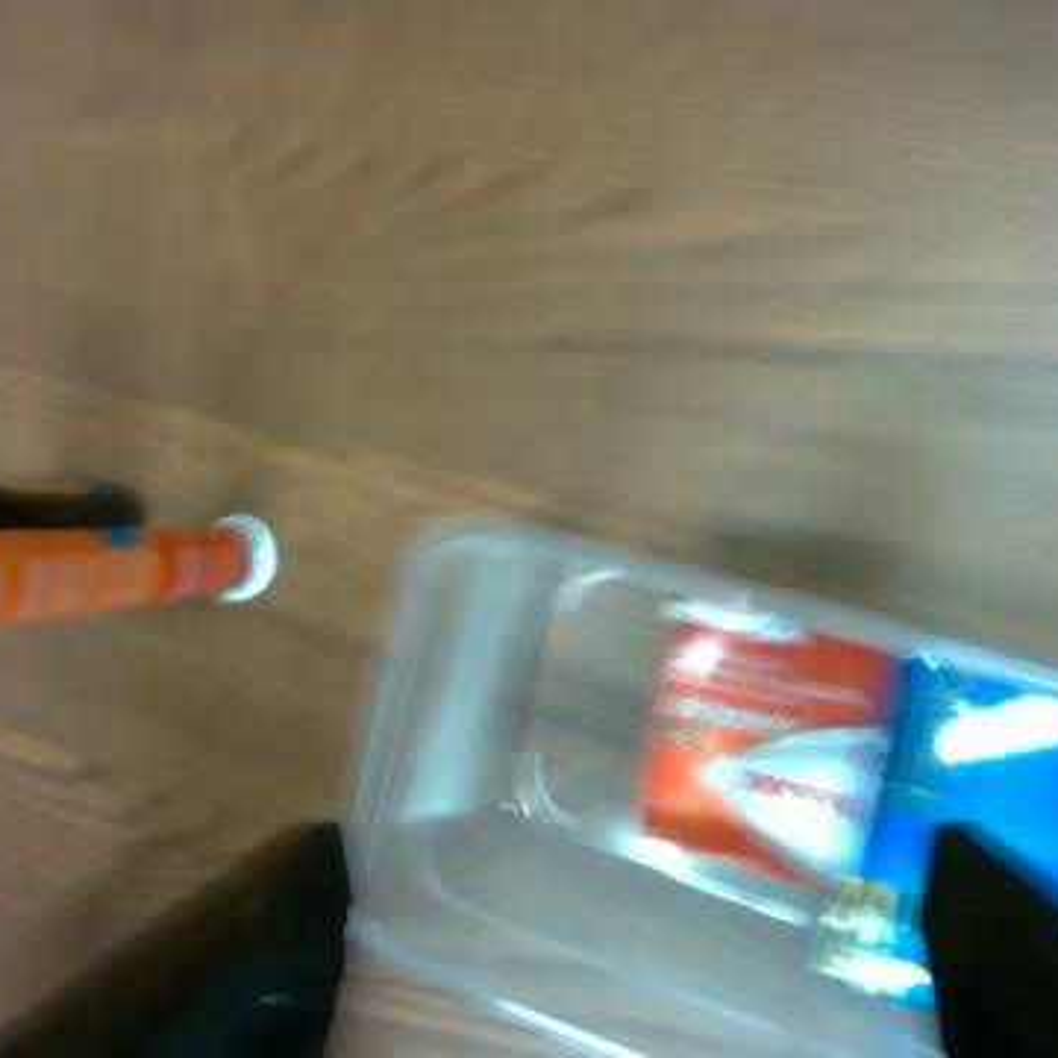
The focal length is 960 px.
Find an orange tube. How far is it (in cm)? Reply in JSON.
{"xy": [24, 574], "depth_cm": 28.2}
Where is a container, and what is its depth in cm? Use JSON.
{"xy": [624, 941], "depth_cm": 30.6}
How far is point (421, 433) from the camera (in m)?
0.38
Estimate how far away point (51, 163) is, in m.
0.42
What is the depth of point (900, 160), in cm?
32.9
